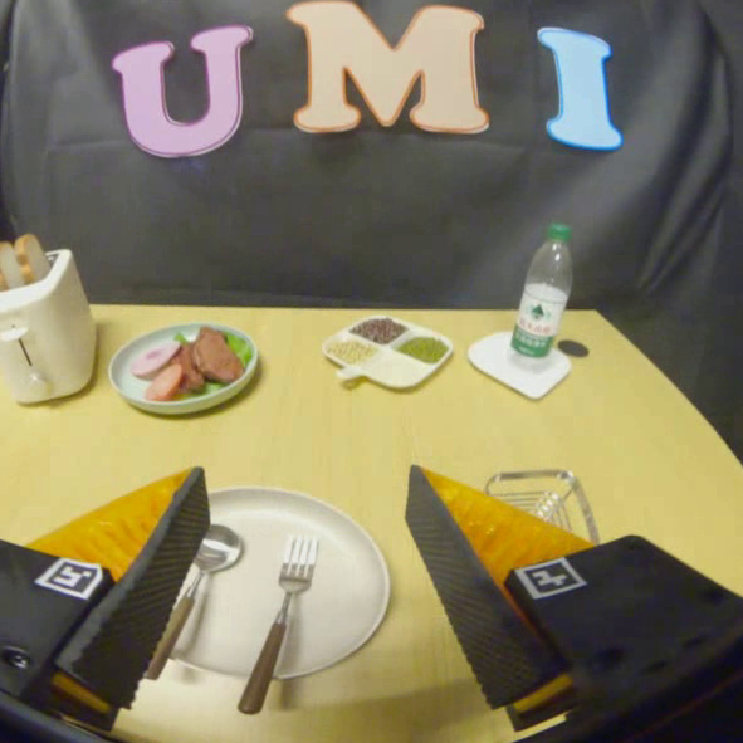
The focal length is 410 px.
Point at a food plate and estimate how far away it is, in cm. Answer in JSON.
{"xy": [387, 366], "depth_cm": 55.1}
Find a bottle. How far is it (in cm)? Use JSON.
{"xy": [548, 278], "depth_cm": 45.9}
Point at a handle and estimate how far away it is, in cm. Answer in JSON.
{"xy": [186, 602], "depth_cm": 23.4}
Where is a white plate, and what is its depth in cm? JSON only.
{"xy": [337, 611], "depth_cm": 23.5}
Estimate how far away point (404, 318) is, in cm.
70.5
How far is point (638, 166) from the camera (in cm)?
58.5
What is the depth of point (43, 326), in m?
0.434
